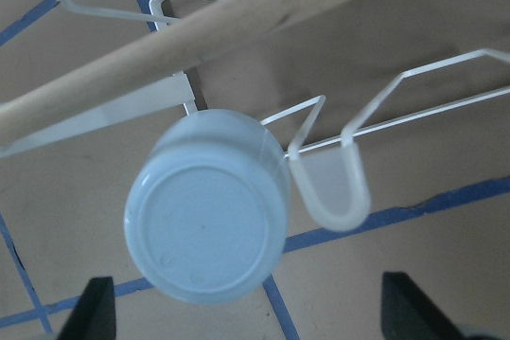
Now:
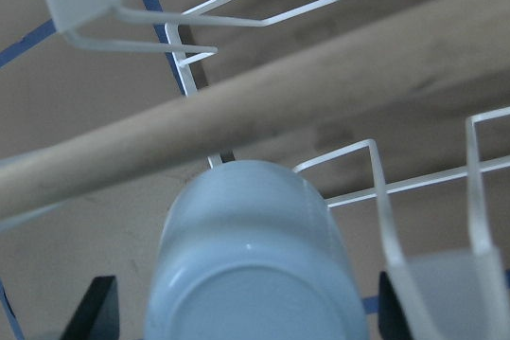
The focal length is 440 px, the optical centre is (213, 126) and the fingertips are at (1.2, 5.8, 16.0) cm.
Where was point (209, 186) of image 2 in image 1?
[182, 124]
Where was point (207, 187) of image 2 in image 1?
[180, 124]
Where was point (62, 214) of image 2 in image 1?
[63, 172]
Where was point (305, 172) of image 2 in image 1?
[269, 126]
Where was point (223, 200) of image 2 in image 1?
[189, 130]
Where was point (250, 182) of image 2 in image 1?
[210, 118]
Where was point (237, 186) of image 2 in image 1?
[202, 121]
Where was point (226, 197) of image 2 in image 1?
[192, 128]
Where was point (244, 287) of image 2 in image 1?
[195, 182]
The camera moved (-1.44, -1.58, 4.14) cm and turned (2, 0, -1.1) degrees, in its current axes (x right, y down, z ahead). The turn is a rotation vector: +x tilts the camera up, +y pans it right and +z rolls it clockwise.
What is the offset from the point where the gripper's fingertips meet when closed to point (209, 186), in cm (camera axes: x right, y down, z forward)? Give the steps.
In image 1: (182, 124)
Lens distortion: small
Without the rotation = (182, 124) rotated by (-2, 0, 1.1) degrees = (182, 139)
Parallax in y = 139 - 186 = -47 px
Pixels from centre = 139 - 126 = 13 px
Depth = (focal length * move down - pixels from centre * move ahead) / parallax = (440 * (-1.58) - 13 * 4.14) / (-47) = (-695.2 - 53.82) / (-47) = -749.02 / (-47) = 15.9 cm
Right of the camera = (x - centre x) * depth / focal length = (209 - 213) * 15.9 / 440 = -0.1 cm
Down from the camera = (y - centre y) * depth / focal length = (186 - 126) * 15.9 / 440 = 2.2 cm
From the fingertips = (right, down, depth) - fingertips = (-0.1, 2.2, 15.9) - (1.2, 5.8, 16.0) = (-1.3, -3.6, -0.1) cm
Between the fingers? no
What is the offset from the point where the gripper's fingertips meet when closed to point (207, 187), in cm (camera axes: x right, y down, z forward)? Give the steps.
In image 1: (180, 124)
Lens distortion: small
Without the rotation = (180, 124) rotated by (-2, 0, 1.1) degrees = (180, 139)
Parallax in y = 139 - 187 = -48 px
Pixels from centre = 139 - 126 = 13 px
Depth = (focal length * move down - pixels from centre * move ahead) / parallax = (440 * (-1.58) - 13 * 4.14) / (-48) = (-695.2 - 53.82) / (-48) = -749.02 / (-48) = 15.6 cm
Right of the camera = (x - centre x) * depth / focal length = (207 - 213) * 15.6 / 440 = -0.2 cm
Down from the camera = (y - centre y) * depth / focal length = (187 - 126) * 15.6 / 440 = 2.2 cm
From the fingertips = (right, down, depth) - fingertips = (-0.2, 2.2, 15.6) - (1.2, 5.8, 16.0) = (-1.4, -3.6, -0.4) cm
Between the fingers? no
